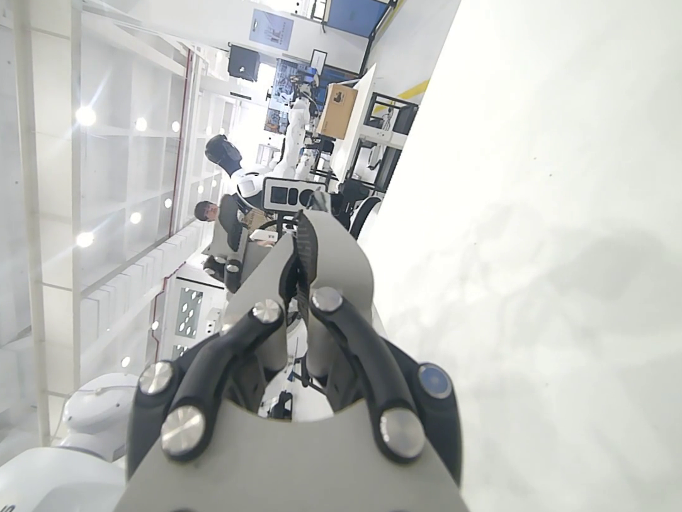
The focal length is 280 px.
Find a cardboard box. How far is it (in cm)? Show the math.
Position in the image: (341, 98)
Endpoints: (330, 135), (344, 86)
Size in pixels = √((344 - 330)² + (135 - 86)²) = 51 px
True size ≈ 29.6 cm
Distance from the camera = focal length × true size / size in pixels = 280 × 29.6 / 51 = 162.5 cm
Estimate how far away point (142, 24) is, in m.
3.478
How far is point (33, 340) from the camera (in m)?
3.542
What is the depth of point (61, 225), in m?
3.342
